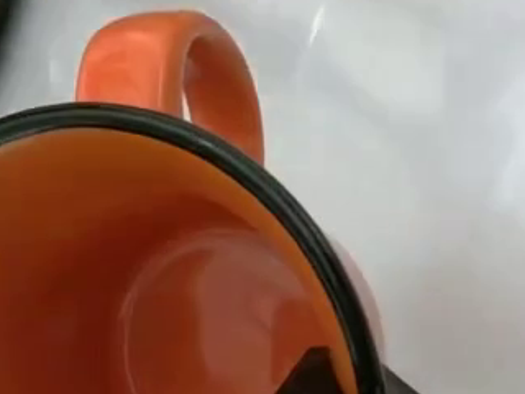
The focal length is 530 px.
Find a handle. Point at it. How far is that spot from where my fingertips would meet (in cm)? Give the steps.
Where the fingertips would meet: pixel (338, 366), depth ≈ 10.9 cm
Handle: pixel (169, 71), depth ≈ 12.2 cm
Ahead = object depth - fingertip depth = 12.2 - 10.9 = 1.3 cm
Right of the fingertips ≈ -3.7 cm
Down from the fingertips ≈ -6.6 cm
Distance = sqrt(ahead^2 + right^2 + down^2) = sqrt(1.3^2 + (-3.7)^2 + (-6.6)^2) = 7.7 cm
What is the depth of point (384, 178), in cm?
28.2
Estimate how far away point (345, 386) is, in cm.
8.6
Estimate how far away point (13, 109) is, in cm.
51.2
